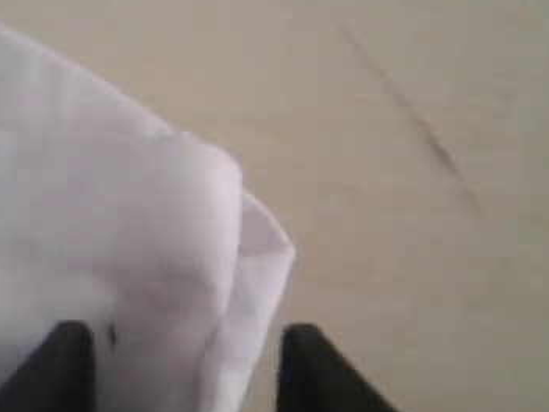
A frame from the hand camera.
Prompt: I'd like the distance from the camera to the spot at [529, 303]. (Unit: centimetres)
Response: 15.4 cm.

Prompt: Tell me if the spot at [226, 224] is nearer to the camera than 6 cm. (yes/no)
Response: No.

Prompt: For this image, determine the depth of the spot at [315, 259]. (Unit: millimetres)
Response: 151 mm.

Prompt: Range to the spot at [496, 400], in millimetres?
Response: 153 mm.

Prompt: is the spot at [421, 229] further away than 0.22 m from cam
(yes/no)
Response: No.

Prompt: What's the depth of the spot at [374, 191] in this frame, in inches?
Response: 6.0 in.

